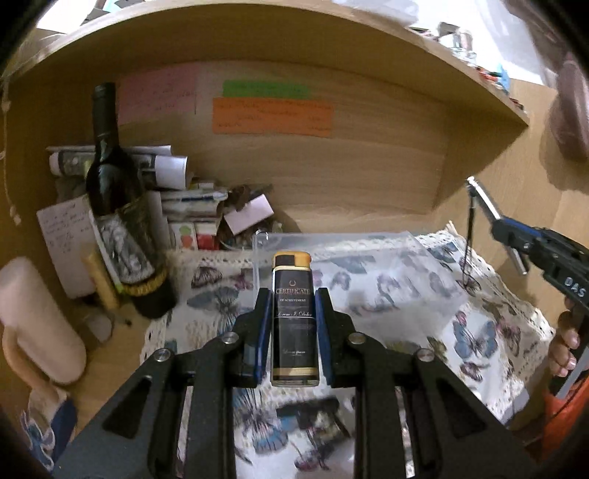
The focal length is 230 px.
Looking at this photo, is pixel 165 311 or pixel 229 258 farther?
pixel 229 258

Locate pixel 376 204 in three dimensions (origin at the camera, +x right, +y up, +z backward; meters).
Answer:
(0.181, 0.074, -0.476)

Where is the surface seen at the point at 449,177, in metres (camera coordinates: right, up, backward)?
(0.378, 0.148, -0.446)

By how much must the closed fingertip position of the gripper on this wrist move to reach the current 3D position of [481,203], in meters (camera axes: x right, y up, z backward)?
(0.163, 0.065, -0.015)

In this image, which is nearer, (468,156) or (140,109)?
(140,109)

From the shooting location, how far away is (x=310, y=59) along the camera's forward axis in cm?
26.8

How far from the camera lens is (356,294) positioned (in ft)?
1.06

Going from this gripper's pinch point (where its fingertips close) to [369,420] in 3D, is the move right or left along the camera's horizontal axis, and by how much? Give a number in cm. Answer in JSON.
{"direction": "right", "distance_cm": 1.9}

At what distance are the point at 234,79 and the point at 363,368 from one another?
1.283 ft

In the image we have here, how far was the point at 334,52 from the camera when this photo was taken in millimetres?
211

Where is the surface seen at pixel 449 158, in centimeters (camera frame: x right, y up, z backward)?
(37.8, 19.5, -43.3)

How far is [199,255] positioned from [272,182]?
18.4 centimetres

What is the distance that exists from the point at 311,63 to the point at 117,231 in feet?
1.20

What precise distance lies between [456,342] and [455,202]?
0.34m

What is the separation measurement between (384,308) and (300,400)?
182mm

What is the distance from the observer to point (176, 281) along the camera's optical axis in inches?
11.94

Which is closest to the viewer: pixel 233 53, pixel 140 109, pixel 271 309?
pixel 271 309

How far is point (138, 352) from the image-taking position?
0.667 ft

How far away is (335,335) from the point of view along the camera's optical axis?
8.0 centimetres

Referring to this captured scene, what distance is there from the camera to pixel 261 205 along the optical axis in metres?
0.34

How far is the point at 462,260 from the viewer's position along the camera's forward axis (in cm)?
41.0

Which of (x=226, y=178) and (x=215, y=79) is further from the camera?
(x=226, y=178)

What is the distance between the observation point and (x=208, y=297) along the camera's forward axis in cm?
28.0

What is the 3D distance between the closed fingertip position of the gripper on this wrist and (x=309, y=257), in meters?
0.03

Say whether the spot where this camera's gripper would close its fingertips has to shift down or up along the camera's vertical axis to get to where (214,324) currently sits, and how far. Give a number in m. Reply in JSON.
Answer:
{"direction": "down", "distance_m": 0.072}

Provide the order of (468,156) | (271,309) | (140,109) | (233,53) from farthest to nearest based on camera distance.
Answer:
(468,156) > (140,109) > (233,53) > (271,309)

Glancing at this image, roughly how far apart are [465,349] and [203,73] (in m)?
0.58
